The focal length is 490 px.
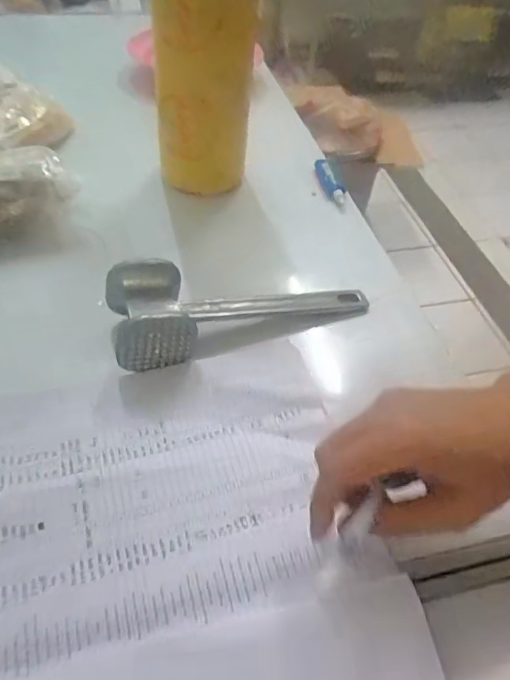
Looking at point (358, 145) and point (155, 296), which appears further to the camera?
point (358, 145)

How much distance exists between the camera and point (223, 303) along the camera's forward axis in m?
0.423

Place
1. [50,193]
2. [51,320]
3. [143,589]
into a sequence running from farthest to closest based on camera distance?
1. [51,320]
2. [50,193]
3. [143,589]

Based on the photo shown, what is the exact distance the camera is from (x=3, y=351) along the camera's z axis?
23.10 inches

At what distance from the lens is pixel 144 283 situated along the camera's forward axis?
1.315 feet

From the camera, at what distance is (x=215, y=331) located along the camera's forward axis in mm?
437

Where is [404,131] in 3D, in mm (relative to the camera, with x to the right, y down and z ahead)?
(513, -715, 1675)

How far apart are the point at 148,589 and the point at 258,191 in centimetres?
48.5

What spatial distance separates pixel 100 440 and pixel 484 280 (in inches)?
77.76

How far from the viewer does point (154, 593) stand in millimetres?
297

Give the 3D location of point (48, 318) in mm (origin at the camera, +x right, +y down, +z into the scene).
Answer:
(-249, -26, 591)

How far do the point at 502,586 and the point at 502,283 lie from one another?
6.348 ft

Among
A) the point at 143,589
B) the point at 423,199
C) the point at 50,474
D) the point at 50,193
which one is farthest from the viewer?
the point at 423,199

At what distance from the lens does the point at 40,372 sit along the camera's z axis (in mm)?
605

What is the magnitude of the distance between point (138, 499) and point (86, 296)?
32.6cm

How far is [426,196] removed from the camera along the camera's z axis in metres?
1.867

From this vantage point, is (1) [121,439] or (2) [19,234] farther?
(2) [19,234]

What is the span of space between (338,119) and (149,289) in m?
1.405

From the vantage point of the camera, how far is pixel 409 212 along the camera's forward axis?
6.066 feet

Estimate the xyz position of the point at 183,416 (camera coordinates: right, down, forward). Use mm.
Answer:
(-54, 58, 373)

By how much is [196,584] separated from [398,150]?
5.422ft

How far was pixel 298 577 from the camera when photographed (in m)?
0.307
